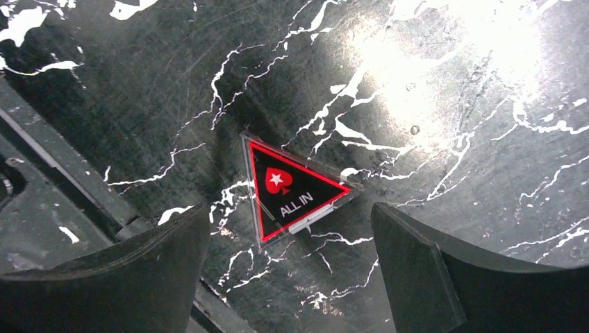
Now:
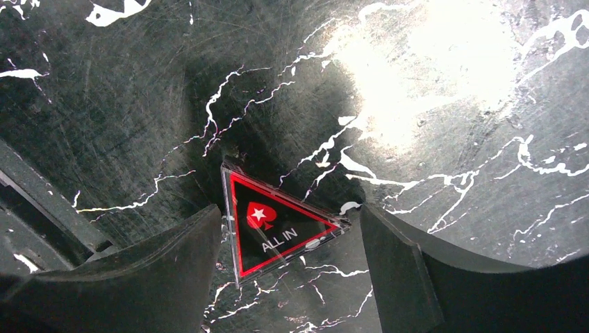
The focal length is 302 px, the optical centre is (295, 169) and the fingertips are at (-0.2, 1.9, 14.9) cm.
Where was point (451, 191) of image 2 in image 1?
[448, 154]
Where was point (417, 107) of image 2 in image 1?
[404, 71]
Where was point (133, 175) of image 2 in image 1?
[152, 150]
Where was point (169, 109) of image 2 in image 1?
[180, 88]
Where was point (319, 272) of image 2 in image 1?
[324, 240]
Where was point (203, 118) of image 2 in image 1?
[210, 95]
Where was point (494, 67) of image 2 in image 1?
[477, 27]
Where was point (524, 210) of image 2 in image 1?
[527, 172]
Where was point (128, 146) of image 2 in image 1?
[147, 124]
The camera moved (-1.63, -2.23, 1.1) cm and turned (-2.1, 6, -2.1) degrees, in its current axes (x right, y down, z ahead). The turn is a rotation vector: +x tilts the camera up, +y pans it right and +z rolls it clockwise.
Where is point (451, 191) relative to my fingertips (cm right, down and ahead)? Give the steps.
In image 1: (448, 154)
Lens distortion: small
Corrected for the turn = (448, 154) rotated by (2.1, -6, 2.1) degrees = (411, 149)
Parallax in y = 149 − 191 = -42 px
Pixels from centre = 149 − 169 = -20 px
Depth = (focal length × move down − pixels from centre × move ahead) ÷ parallax = (302 × (-2.23) − (-20) × 1.1) ÷ (-42) = (-673.46 − (-22)) ÷ (-42) = -651.46 ÷ (-42) = 15.5 cm
Right of the camera = (x − centre x) × depth ÷ focal length = (451 − 295) × 15.5 ÷ 302 = 8.0 cm
Down from the camera = (y − centre y) × depth ÷ focal length = (191 − 169) × 15.5 ÷ 302 = 1.1 cm
Offset = (right, down, depth) − fingertips = (8.0, 1.1, 15.5) − (-0.2, 1.9, 14.9) = (8.2, -0.8, 0.6) cm
If I closed now, would that point be between the fingertips? no
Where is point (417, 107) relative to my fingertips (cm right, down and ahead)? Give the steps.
In image 1: (404, 71)
Lens distortion: small
Corrected for the turn = (404, 71) rotated by (2.1, -6, 2.1) degrees = (374, 65)
Parallax in x = 374 − 417 = -43 px
Pixels from centre = 374 − 295 = 79 px
Depth = (focal length × move right − pixels from centre × move ahead) ÷ parallax = (302 × (-1.63) − 79 × 1.1) ÷ (-43) = (-492.26 − 86.9) ÷ (-43) = -579.16 ÷ (-43) = 13.5 cm
Right of the camera = (x − centre x) × depth ÷ focal length = (417 − 295) × 13.5 ÷ 302 = 5.5 cm
Down from the camera = (y − centre y) × depth ÷ focal length = (107 − 169) × 13.5 ÷ 302 = -2.8 cm
Offset = (right, down, depth) − fingertips = (5.5, -2.8, 13.5) − (-0.2, 1.9, 14.9) = (5.7, -4.7, -1.4) cm
If I closed now, would that point be between the fingertips? no
